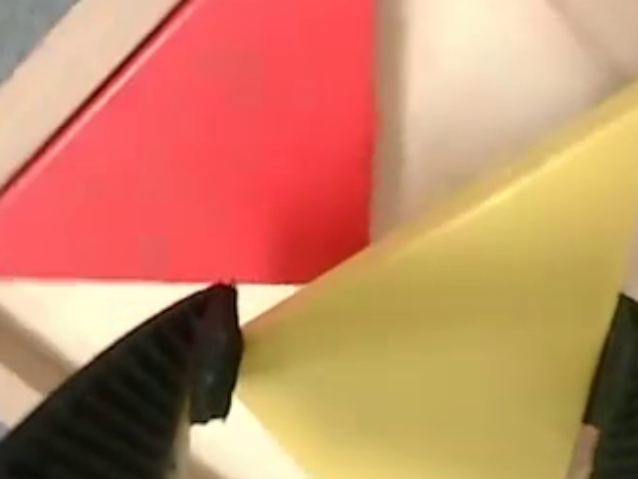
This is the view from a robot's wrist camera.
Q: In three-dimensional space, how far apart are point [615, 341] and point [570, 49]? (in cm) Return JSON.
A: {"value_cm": 4.4}
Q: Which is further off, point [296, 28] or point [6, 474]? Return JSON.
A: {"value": "point [296, 28]"}
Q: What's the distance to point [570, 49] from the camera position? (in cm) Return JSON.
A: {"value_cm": 12.9}
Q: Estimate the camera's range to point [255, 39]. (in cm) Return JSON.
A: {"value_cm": 12.3}
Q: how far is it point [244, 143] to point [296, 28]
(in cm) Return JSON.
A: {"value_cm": 1.9}
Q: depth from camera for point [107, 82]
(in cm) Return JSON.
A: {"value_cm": 12.8}
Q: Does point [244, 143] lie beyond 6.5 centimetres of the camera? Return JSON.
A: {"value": true}
